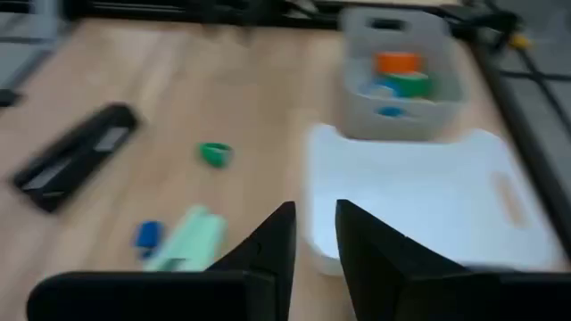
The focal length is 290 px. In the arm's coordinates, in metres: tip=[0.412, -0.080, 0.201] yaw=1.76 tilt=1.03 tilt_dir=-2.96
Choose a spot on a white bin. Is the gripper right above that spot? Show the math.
White bin: pixel (421, 37)
Going straight down, the gripper lands at: (293, 318)
Offset right in the image ≈ 0.197 m
Offset up in the image ≈ 0.370 m
Image right, in the arm's axes = (cos(yaw), sin(yaw)) = (cos(1.76), sin(1.76)) = (-0.188, 0.982)
Image up, in the arm's axes = (-sin(yaw), cos(yaw)) = (-0.982, -0.188)
Move = offset right × image right + offset up × image up = 0.197 × (-0.188, 0.982) + 0.370 × (-0.982, -0.188) = (-0.400, 0.124) m
Target = tip + move = (0.412, -0.080) + (-0.400, 0.124) = (0.012, 0.044) m
Length of the move = √((-0.400)² + 0.124²) = 0.419 m
Lined up (within 0.02 m)? 0.419 ≥ 0.02, so no
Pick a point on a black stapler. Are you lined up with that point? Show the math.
Black stapler: pixel (52, 176)
Going straight down, the gripper lands at: (293, 318)
Offset right in the image ≈ -0.265 m
Offset up in the image ≈ 0.129 m
Image right, in the arm's axes = (cos(yaw), sin(yaw)) = (cos(1.76), sin(1.76)) = (-0.188, 0.982)
Image up, in the arm's axes = (-sin(yaw), cos(yaw)) = (-0.982, -0.188)
Move = offset right × image right + offset up × image up = -0.265 × (-0.188, 0.982) + 0.129 × (-0.982, -0.188) = (-0.077, -0.284) m
Target = tip + move = (0.412, -0.080) + (-0.077, -0.284) = (0.335, -0.364) m
Length of the move = √((-0.077)² + (-0.284)²) = 0.294 m
Lined up (within 0.02 m)? 0.294 ≥ 0.02, so no
